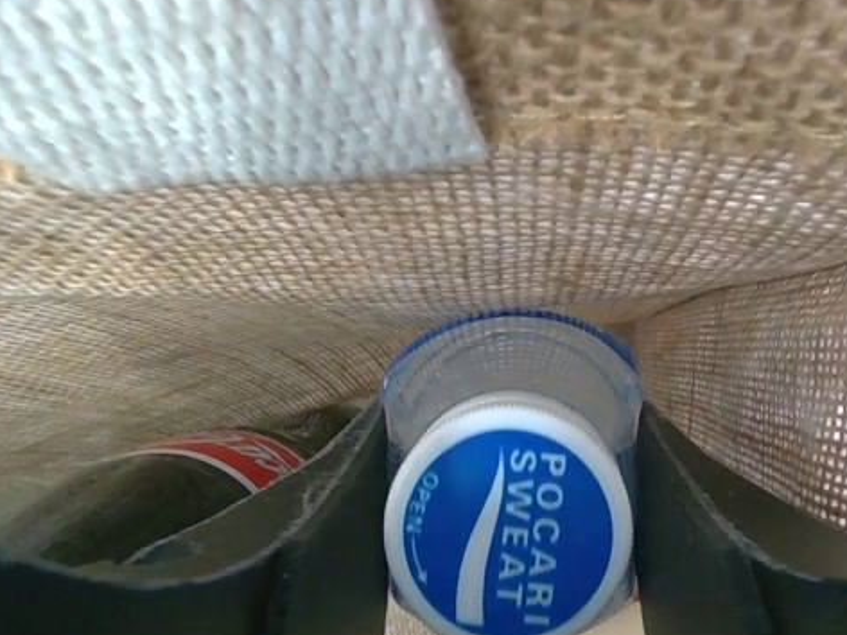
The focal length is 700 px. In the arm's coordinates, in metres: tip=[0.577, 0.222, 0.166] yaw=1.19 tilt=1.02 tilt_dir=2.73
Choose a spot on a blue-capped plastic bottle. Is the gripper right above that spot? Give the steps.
Blue-capped plastic bottle: pixel (510, 406)
Going straight down, the gripper lands at: (515, 417)
Error right in the image ≈ -0.003 m
Error up in the image ≈ 0.001 m
Image right, in the arm's axes = (cos(yaw), sin(yaw)) = (cos(1.19), sin(1.19)) = (0.372, 0.928)
Image up, in the arm's axes = (-sin(yaw), cos(yaw)) = (-0.928, 0.372)
Move = error right * image right + error up * image up = -0.003 * (0.372, 0.928) + 0.001 * (-0.928, 0.372) = (-0.002, -0.002) m
Goal = tip + move = (0.577, 0.222) + (-0.002, -0.002) = (0.575, 0.220) m
Distance to move = sqrt((-0.002)^2 + (-0.002)^2) = 0.003 m
Lined up (within 0.02 m)? 0.003 < 0.02, so yes
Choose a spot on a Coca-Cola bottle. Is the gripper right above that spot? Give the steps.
Coca-Cola bottle: pixel (146, 495)
Going straight down, the gripper lands at: (515, 417)
Error right in the image ≈ -0.063 m
Error up in the image ≈ -0.013 m
Image right, in the arm's axes = (cos(yaw), sin(yaw)) = (cos(1.19), sin(1.19)) = (0.372, 0.928)
Image up, in the arm's axes = (-sin(yaw), cos(yaw)) = (-0.928, 0.372)
Move = error right * image right + error up * image up = -0.063 * (0.372, 0.928) + (-0.013) * (-0.928, 0.372) = (-0.011, -0.063) m
Goal = tip + move = (0.577, 0.222) + (-0.011, -0.063) = (0.566, 0.159) m
Distance to move = sqrt((-0.011)^2 + (-0.063)^2) = 0.064 m
Lined up (within 0.02 m)? 0.064 >= 0.02, so no
